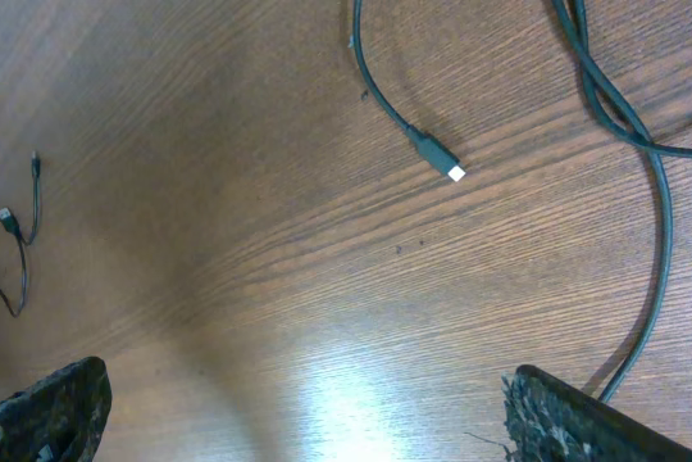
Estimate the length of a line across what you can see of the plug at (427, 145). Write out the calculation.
Real size ≈ 4.1 cm
Opposite edges: (409, 129), (462, 177)
Apparent size = √((462 - 409)² + (177 - 129)²) = 72 px
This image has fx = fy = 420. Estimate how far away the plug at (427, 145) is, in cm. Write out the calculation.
Depth = focal length · real size / apparent size = 420 · 4.1 / 72 = 23.9 cm
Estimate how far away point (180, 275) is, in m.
0.380
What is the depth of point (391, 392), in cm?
29.1
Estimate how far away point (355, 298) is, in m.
0.289
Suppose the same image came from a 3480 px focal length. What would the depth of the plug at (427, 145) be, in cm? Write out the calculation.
Depth = focal length · real size / apparent size = 3480 · 4.1 / 72 = 198.2 cm
